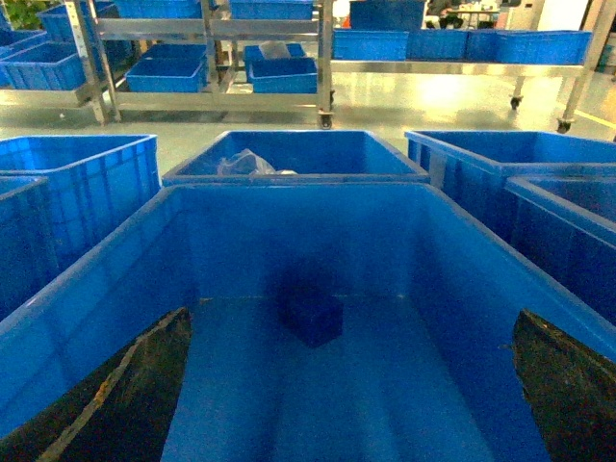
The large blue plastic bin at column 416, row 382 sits 12.6 in from the gripper's fingertips.
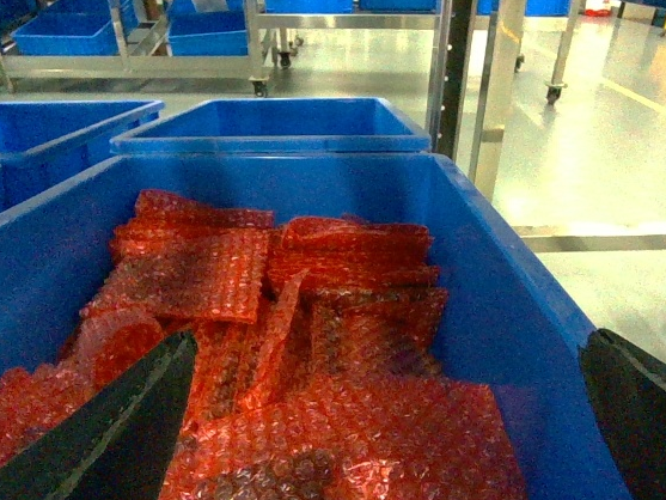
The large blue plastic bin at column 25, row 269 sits 12.9 in from the gripper's fingertips.
